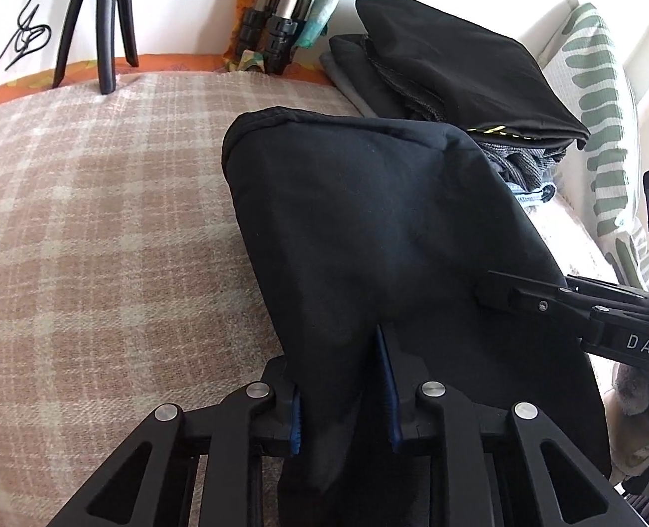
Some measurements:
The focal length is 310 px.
Q: Camera distance of the spot at (565, 266)? Report lengths in mm.
A: 279
Q: Based on this photo, what's the distance between the plaid blanket at (93, 200) and the spot at (381, 507)? Report lengths in mm.
A: 202
Q: What is the depth value of the black pants at (377, 230)? Report lengths in mm.
A: 131
